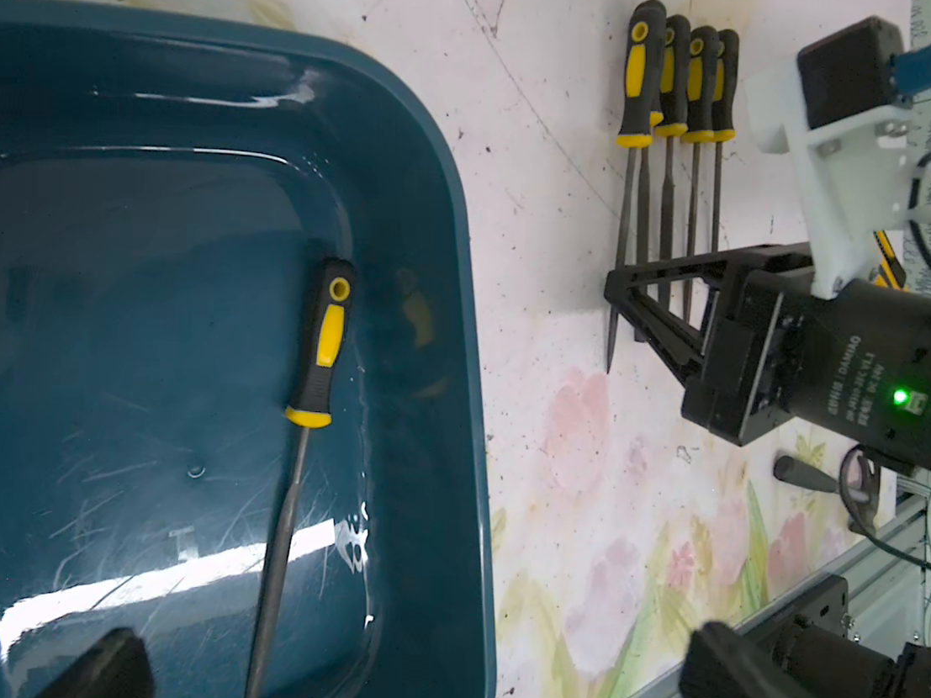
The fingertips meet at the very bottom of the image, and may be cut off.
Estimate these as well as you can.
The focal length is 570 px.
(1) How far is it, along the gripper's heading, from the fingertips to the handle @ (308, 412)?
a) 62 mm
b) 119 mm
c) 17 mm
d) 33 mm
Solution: b
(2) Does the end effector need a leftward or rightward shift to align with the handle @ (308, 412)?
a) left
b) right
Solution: a
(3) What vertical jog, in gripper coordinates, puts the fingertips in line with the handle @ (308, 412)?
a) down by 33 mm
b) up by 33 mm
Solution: a
